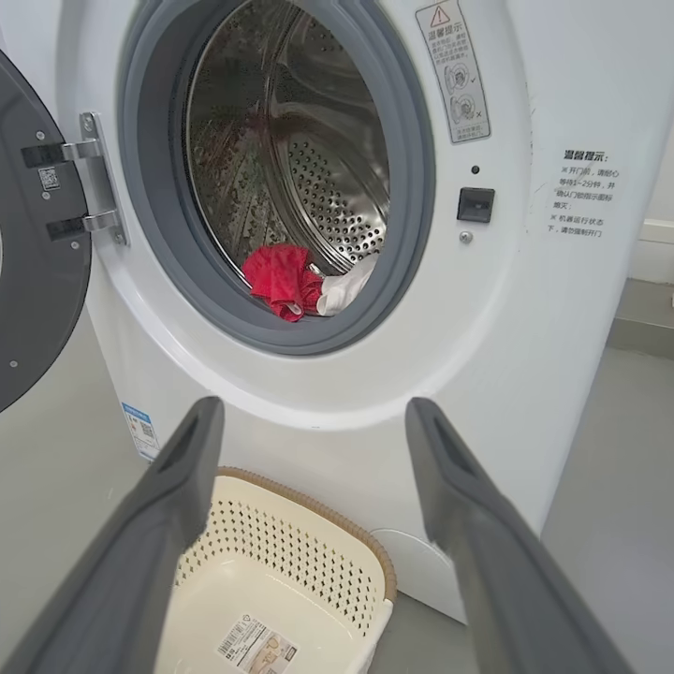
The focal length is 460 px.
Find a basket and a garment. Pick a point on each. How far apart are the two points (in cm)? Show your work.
Basket: at (285, 577), depth ≈ 56.6 cm
Garment: at (282, 279), depth ≈ 53.3 cm
Offset in the image plane ≈ 36.7 cm
Depth offset = 56.6 - 53.3 = 3.3 cm
Total distance = √(offset in the image plane² + depth offset²) = √(36.7² + 3.3²) = 36.8 cm
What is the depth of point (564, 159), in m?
0.255
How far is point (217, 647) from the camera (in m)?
0.506
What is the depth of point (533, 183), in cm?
27.0
